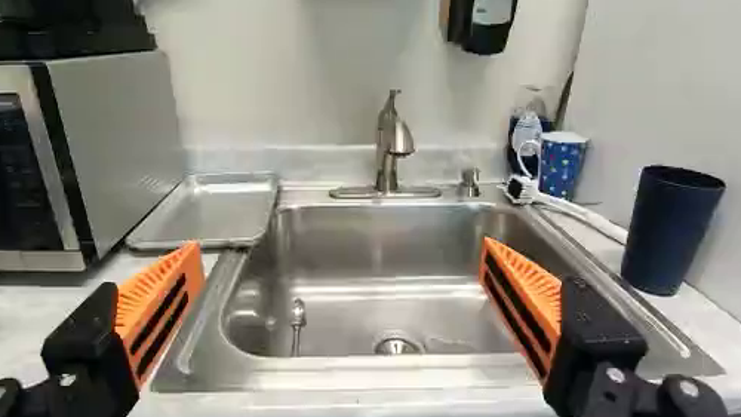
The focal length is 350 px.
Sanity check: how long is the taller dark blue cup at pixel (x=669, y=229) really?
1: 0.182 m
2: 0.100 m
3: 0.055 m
1: 0.182 m

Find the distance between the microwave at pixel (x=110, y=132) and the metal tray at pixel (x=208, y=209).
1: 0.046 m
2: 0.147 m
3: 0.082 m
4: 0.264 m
4: 0.264 m

